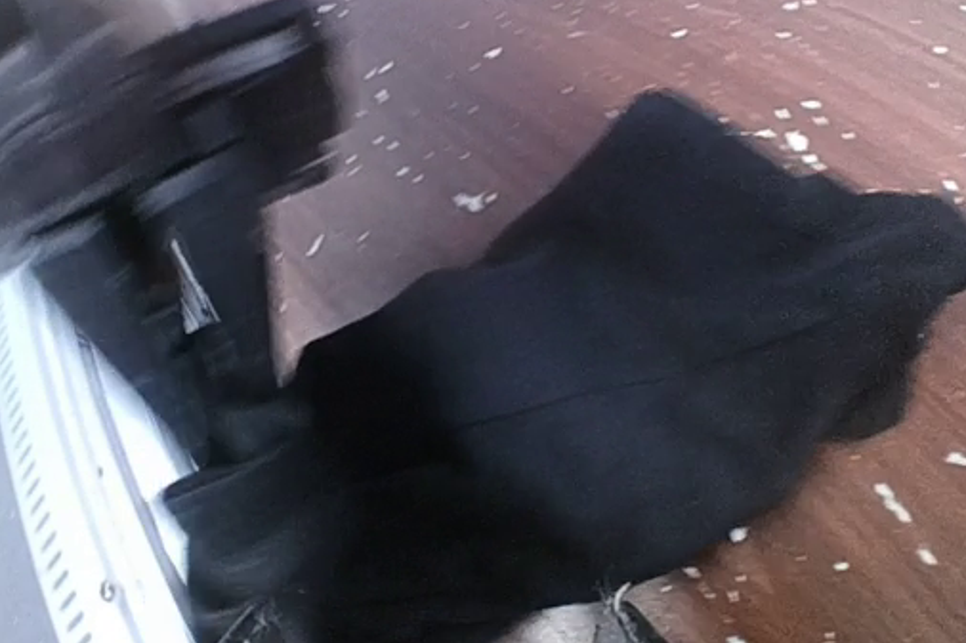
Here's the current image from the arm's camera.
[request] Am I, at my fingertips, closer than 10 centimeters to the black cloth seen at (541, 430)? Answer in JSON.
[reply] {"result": true}
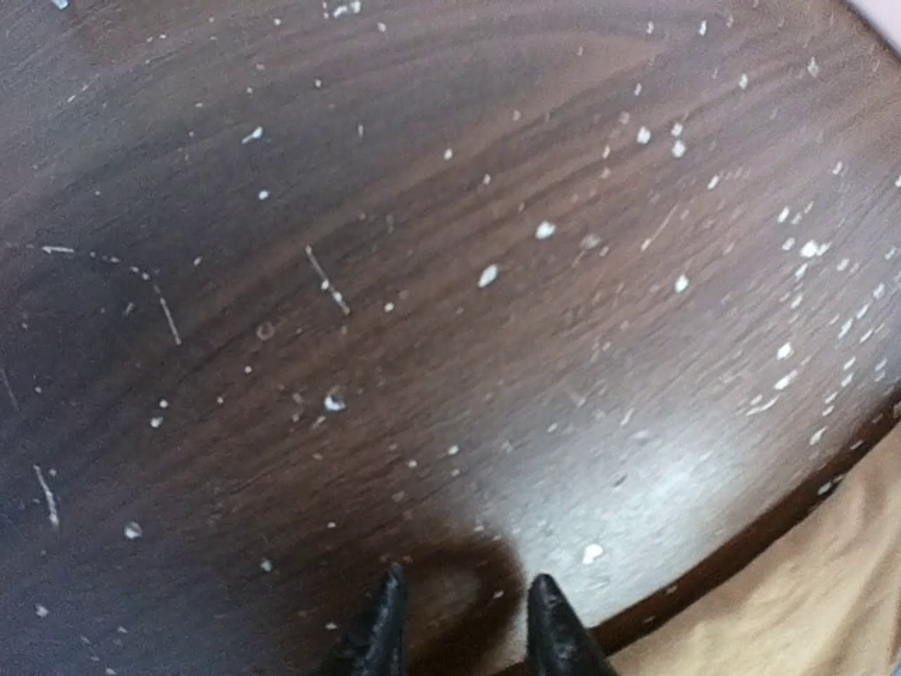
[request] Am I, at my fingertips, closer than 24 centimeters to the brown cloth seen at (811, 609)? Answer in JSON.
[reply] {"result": true}
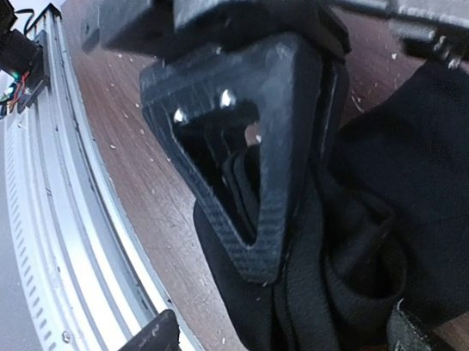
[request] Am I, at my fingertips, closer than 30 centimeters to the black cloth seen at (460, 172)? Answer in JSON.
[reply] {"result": true}
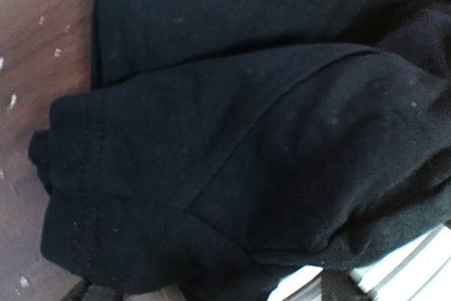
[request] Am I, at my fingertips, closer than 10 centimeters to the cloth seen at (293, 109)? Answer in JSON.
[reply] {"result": true}
